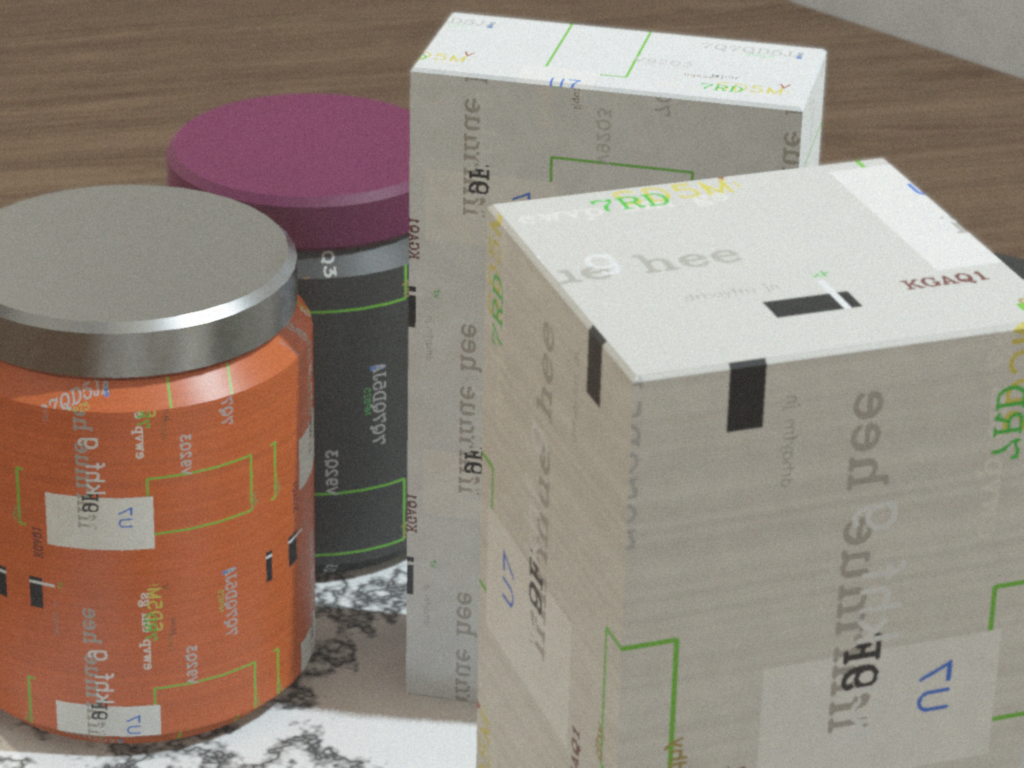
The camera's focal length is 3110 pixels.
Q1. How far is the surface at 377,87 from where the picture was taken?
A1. approx. 3.72 meters

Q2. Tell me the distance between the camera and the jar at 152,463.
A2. approx. 0.71 meters

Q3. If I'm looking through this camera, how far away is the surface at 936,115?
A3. approx. 3.68 meters

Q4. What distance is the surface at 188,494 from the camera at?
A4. approx. 0.72 meters

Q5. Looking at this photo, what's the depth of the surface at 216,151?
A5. approx. 0.80 meters

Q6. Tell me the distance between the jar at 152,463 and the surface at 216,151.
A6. approx. 0.12 meters

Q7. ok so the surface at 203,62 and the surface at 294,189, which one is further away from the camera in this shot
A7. the surface at 203,62

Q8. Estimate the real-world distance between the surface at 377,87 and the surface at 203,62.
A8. approx. 0.23 meters

